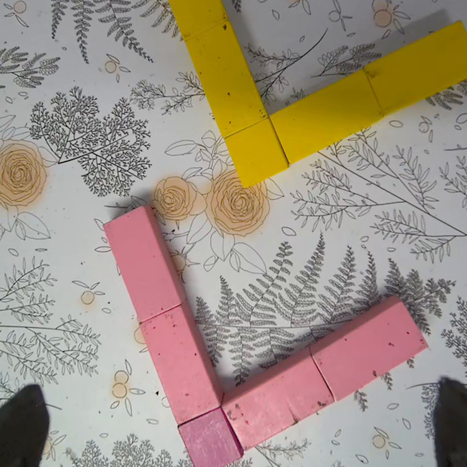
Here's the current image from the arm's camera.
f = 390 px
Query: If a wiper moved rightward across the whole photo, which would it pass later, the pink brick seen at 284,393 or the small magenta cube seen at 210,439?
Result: the pink brick
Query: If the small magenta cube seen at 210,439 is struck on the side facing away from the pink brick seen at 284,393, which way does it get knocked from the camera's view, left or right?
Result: right
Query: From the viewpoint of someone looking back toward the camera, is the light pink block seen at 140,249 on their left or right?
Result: right
